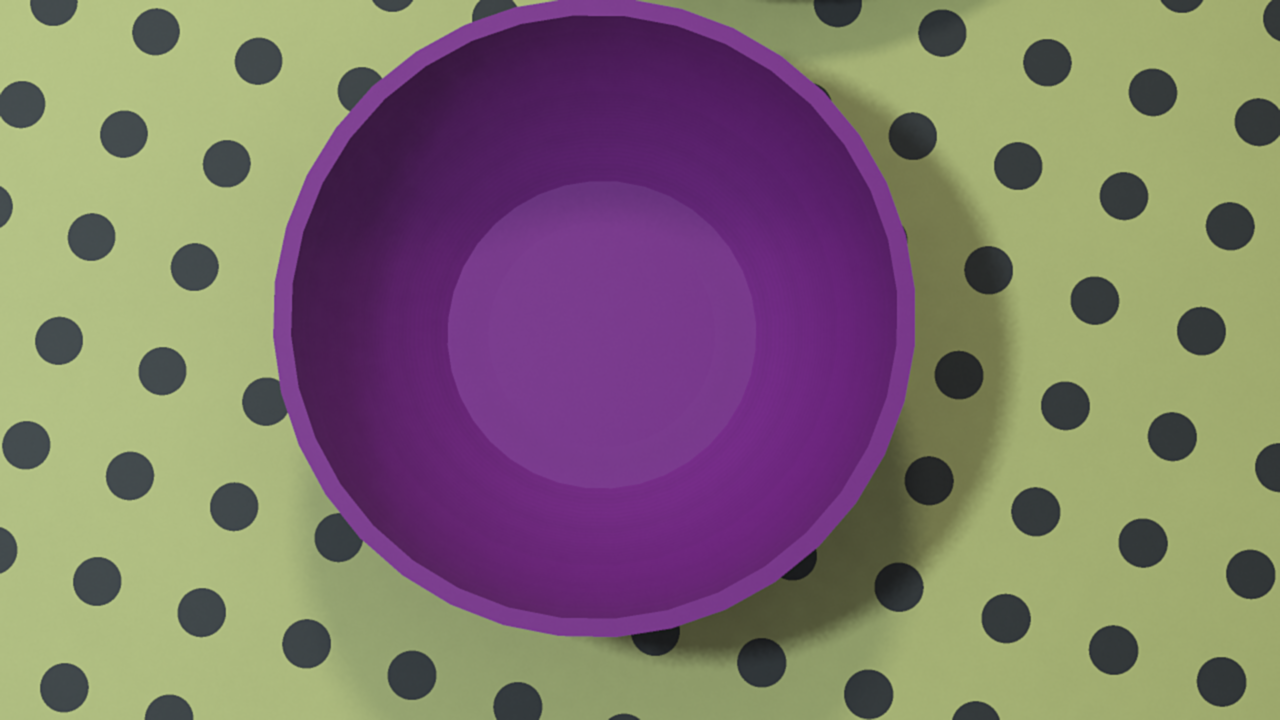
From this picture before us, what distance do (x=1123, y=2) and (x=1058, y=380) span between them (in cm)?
7.1

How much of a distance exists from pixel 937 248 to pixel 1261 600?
0.281 ft

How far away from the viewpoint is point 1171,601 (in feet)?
1.360

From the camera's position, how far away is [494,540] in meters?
0.400

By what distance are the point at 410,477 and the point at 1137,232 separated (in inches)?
5.46

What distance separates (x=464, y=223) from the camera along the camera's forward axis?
16.37 inches

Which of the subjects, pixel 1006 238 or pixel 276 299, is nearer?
pixel 276 299

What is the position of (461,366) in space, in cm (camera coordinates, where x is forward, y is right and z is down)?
(41.7, -3.2, 0.1)

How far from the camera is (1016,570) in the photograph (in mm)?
416

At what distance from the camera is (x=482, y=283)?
16.46 inches

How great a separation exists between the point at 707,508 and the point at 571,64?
8.1cm

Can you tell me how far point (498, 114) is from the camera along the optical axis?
40.6cm

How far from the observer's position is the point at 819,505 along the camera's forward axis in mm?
383

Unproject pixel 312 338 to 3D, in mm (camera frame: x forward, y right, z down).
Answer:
(391, -55, -4)

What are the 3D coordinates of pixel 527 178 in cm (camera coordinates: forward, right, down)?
(41.7, -2.0, -3.3)

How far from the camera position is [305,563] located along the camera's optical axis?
0.419 meters

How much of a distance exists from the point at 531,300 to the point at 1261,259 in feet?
0.435

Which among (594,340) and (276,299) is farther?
(594,340)

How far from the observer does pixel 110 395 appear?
0.422 meters

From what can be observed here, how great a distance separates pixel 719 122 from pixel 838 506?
7.3 cm
